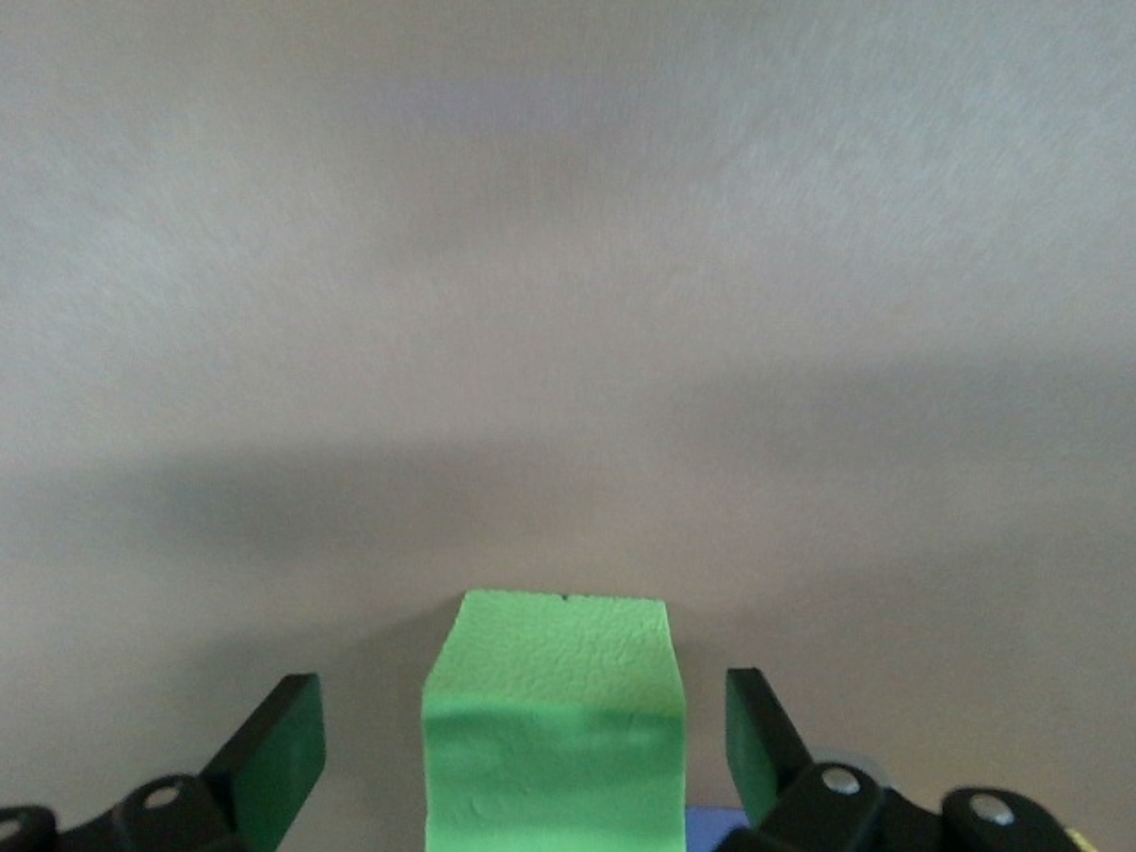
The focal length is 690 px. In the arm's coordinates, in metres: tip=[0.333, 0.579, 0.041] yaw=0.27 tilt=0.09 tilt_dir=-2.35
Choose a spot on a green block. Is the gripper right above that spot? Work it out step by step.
Green block: at (554, 705)
Going straight down, the gripper lands at: (526, 678)
Offset right in the picture ≈ 0.008 m
Offset up in the picture ≈ 0.001 m
Picture right, in the arm's axes = (cos(yaw), sin(yaw)) = (cos(0.27), sin(0.27)) = (0.964, 0.267)
Picture up, in the arm's axes = (-sin(yaw), cos(yaw)) = (-0.267, 0.964)
Move = offset right × picture right + offset up × picture up = 0.008 × (0.964, 0.267) + 0.001 × (-0.267, 0.964) = (0.007, 0.003) m
New position = tip + move = (0.333, 0.579) + (0.007, 0.003) = (0.340, 0.582) m
Length of the move = √(0.007² + 0.003²) = 0.008 m
Lined up (within 0.02 m)? 0.008 < 0.02, so yes
